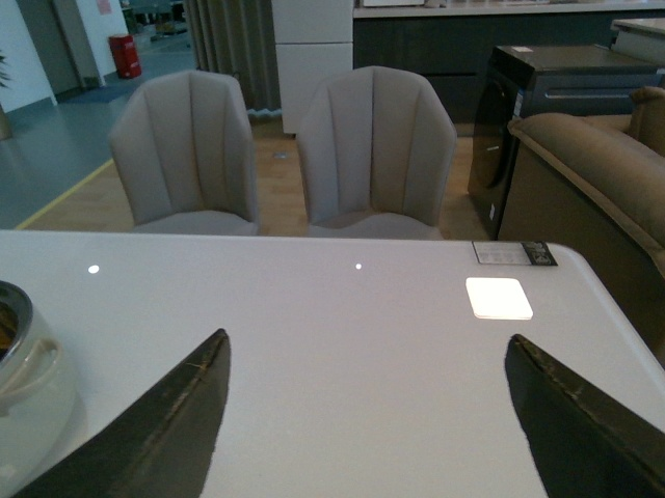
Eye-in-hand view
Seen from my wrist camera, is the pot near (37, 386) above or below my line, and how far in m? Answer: down by 0.220 m
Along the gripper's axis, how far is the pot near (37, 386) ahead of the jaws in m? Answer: 0.184 m
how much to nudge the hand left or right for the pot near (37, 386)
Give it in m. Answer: left by 0.276 m
